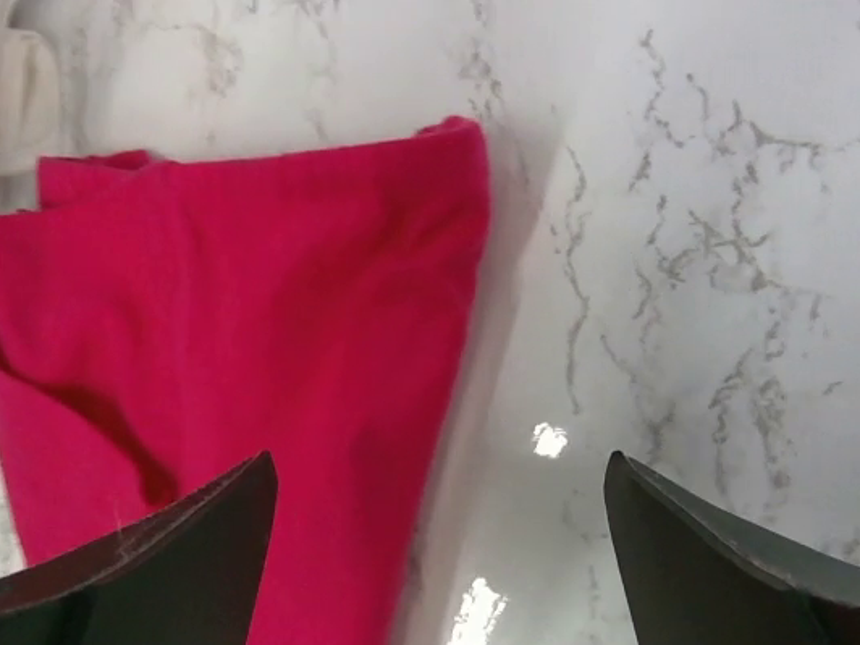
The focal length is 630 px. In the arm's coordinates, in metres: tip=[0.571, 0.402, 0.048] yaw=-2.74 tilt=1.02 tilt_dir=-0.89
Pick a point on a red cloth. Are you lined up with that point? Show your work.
Red cloth: at (188, 319)
Where the gripper would land if lowered straight down: (482, 468)
Offset right in the image: about -0.085 m
Offset up in the image: about 0.045 m
Image right, in the arm's axes = (cos(yaw), sin(yaw)) = (cos(-2.74), sin(-2.74)) = (-0.920, -0.391)
Image up, in the arm's axes = (-sin(yaw), cos(yaw)) = (0.391, -0.920)
Move = offset right * image right + offset up * image up = -0.085 * (-0.920, -0.391) + 0.045 * (0.391, -0.920) = (0.096, -0.008) m
New position = tip + move = (0.571, 0.402) + (0.096, -0.008) = (0.667, 0.394) m
Length of the move = sqrt(0.096^2 + (-0.008)^2) = 0.096 m
Lined up (within 0.02 m)? 0.096 >= 0.02, so no
